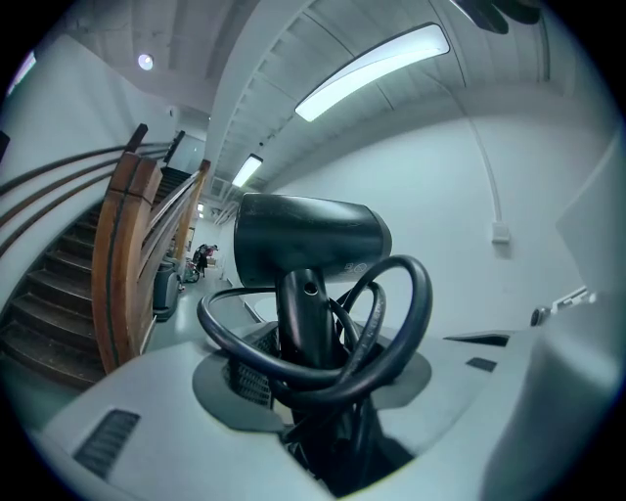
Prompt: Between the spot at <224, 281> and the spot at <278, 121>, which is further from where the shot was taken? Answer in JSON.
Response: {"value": "spot at <224, 281>"}

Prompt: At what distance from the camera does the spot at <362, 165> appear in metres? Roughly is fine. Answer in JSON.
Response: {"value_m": 1.2}

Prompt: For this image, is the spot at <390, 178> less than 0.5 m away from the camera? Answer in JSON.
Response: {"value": false}

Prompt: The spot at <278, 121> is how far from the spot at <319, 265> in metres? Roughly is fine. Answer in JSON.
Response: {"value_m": 2.2}

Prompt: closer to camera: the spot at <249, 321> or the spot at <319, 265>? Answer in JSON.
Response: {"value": "spot at <319, 265>"}

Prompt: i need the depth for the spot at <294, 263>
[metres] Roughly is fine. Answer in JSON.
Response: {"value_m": 0.1}

